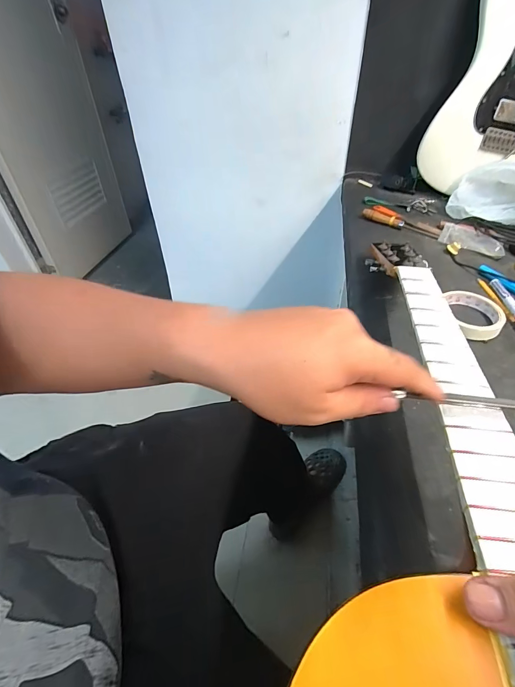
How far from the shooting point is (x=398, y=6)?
2.109ft

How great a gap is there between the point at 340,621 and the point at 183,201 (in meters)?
1.92

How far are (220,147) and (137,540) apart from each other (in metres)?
1.50

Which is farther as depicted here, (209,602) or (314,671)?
(209,602)

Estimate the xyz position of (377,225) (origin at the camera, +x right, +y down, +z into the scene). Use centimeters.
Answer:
(26.9, -26.3, 69.5)

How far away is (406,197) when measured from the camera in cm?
82.2

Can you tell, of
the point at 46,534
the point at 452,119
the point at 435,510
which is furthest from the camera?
the point at 452,119

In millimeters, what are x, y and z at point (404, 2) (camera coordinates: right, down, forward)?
(316, -727, 636)

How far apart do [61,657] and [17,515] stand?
11.0cm

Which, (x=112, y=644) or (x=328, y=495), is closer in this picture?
(x=112, y=644)

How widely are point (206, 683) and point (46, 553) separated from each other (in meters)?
0.27

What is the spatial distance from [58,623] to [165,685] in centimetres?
21.9

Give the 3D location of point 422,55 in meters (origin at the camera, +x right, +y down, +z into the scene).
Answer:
(0.403, -0.696, 0.723)

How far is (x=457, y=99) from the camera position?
2.188ft

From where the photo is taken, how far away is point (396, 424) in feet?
1.18

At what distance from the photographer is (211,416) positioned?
2.090 ft

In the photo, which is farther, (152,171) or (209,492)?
(152,171)

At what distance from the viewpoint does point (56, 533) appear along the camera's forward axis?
1.135ft

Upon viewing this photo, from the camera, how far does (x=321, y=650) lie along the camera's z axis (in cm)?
17.4

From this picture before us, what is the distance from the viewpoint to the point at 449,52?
0.71 m

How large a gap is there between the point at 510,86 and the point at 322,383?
843mm

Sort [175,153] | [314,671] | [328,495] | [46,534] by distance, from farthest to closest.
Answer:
[175,153]
[328,495]
[46,534]
[314,671]

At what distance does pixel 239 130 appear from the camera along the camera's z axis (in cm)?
137.8
